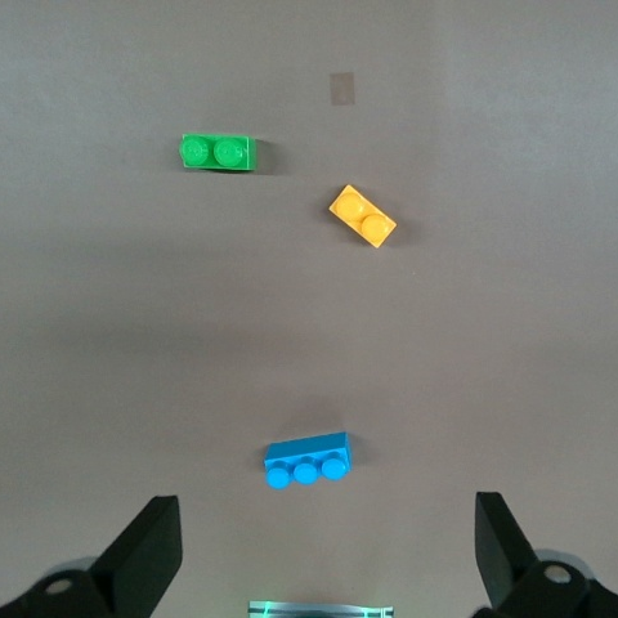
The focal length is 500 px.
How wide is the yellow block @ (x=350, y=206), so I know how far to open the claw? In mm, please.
32 millimeters
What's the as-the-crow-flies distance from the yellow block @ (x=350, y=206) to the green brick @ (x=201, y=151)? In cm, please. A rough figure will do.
15 centimeters
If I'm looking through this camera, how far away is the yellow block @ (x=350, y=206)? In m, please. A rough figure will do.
0.48 meters
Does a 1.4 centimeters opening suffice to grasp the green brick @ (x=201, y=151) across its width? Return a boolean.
false
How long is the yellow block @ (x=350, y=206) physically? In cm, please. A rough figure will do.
6 centimeters
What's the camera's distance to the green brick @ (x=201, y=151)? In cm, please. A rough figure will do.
46 centimeters
